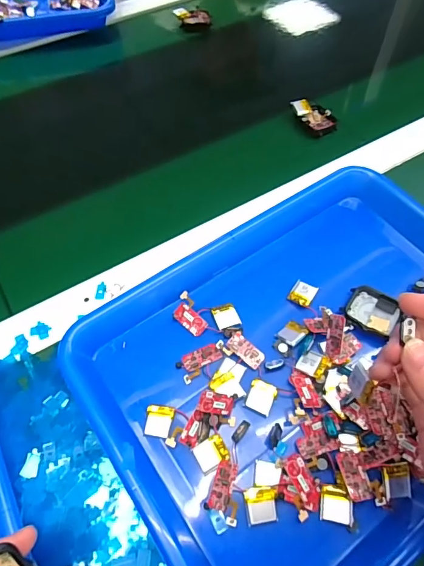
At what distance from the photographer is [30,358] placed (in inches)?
12.49

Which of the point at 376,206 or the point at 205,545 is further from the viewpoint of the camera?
the point at 376,206

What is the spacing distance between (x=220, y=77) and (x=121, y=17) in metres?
0.565

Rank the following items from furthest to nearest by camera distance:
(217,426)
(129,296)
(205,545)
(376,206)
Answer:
(376,206), (129,296), (217,426), (205,545)

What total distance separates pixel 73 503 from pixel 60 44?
1.974 ft

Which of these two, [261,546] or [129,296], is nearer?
[261,546]

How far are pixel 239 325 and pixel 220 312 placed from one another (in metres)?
0.020

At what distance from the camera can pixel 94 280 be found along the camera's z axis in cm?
35.1

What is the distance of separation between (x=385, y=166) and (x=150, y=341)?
1.009 feet

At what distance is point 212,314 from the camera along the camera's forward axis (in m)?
0.332

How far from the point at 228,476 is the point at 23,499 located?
0.443 ft

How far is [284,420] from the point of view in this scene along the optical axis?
0.289m

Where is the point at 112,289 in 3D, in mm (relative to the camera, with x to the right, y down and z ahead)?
(-87, 6, 350)

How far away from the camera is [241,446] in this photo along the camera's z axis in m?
0.280

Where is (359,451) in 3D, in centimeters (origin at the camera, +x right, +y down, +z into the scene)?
(10.2, 11.6, 27.6)

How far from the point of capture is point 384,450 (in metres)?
0.273

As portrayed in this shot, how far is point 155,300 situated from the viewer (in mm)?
328

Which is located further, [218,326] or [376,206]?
[376,206]

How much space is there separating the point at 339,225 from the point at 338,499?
0.781 feet

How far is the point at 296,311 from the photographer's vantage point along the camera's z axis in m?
0.341

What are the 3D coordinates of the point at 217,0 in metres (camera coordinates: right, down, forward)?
(0.010, -0.543, 0.770)

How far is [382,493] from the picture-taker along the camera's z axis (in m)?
0.261

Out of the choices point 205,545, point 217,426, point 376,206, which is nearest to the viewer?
point 205,545
